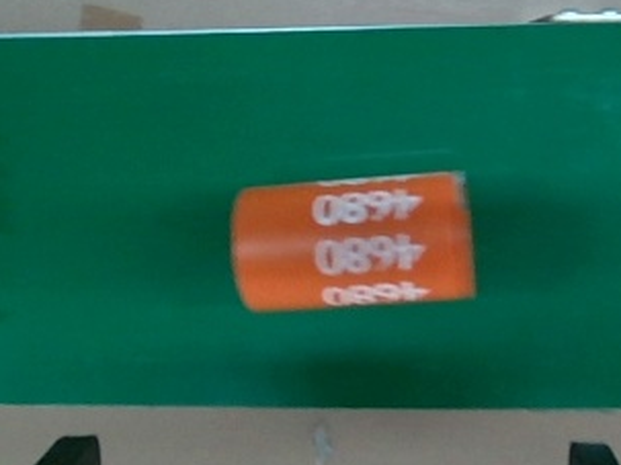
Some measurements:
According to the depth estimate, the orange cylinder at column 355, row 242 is 267 mm from the camera.
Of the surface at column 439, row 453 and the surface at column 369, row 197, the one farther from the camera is the surface at column 439, row 453.
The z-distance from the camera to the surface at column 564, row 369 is 305 mm.
